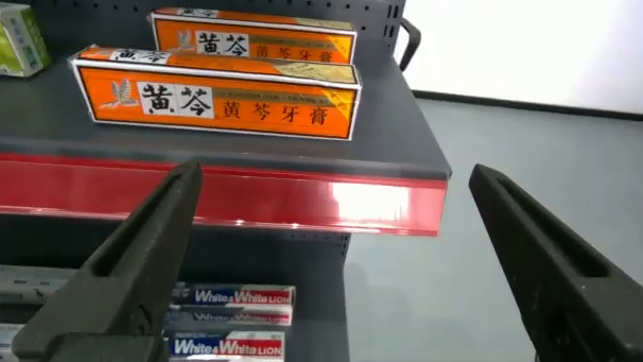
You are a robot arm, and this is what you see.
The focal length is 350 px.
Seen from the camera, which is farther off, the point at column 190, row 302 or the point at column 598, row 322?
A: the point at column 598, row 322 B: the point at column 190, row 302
B
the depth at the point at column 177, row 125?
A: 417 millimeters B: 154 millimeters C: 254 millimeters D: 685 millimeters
C
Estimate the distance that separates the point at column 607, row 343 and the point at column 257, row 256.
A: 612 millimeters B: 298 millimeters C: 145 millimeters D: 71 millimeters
A
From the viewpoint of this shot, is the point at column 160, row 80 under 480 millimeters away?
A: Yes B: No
A
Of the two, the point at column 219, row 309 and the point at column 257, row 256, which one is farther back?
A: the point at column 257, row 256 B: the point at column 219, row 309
A
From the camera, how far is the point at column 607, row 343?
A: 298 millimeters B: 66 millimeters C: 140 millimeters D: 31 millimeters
B
